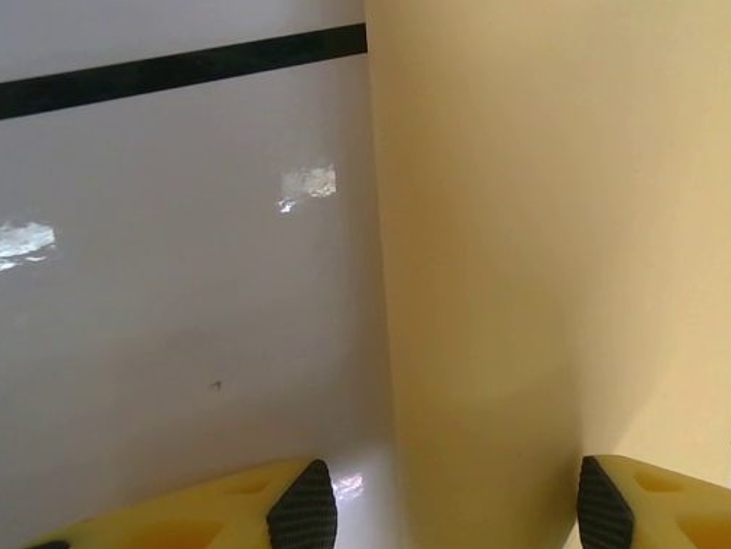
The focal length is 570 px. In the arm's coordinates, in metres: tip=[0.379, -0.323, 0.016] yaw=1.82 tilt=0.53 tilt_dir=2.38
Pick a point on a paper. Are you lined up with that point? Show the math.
Paper: pixel (569, 68)
Where the gripper would land: (442, 470)
Offset right in the picture ≈ 0.021 m
Offset up in the picture ≈ 0.066 m
Picture right, in the arm's axes = (cos(yaw), sin(yaw)) = (cos(1.82), sin(1.82)) = (-0.247, 0.969)
Picture up, in the arm's axes = (-sin(yaw), cos(yaw)) = (-0.969, -0.247)
Move = offset right × picture right + offset up × picture up = 0.021 × (-0.247, 0.969) + 0.066 × (-0.969, -0.247) = (-0.069, 0.004) m
New position = tip + move = (0.379, -0.323) + (-0.069, 0.004) = (0.310, -0.319) m
Length of the move = √((-0.069)² + 0.004²) = 0.069 m
Lined up (within 0.02 m)? 0.069 ≥ 0.02, so no
